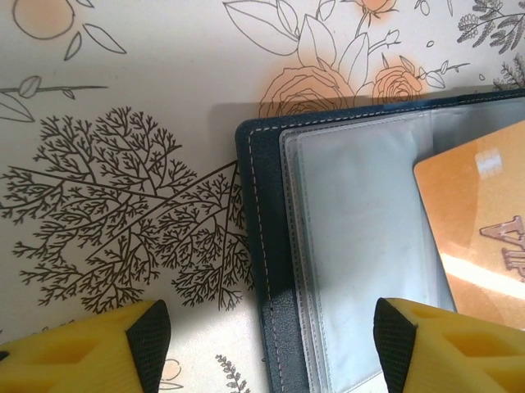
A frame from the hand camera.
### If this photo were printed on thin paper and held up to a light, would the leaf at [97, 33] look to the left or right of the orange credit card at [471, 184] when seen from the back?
right

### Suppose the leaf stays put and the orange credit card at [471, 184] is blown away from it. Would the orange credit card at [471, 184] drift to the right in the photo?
yes

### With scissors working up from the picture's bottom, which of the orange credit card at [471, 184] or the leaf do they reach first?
the orange credit card

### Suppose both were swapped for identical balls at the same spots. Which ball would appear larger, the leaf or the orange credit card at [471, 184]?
the leaf

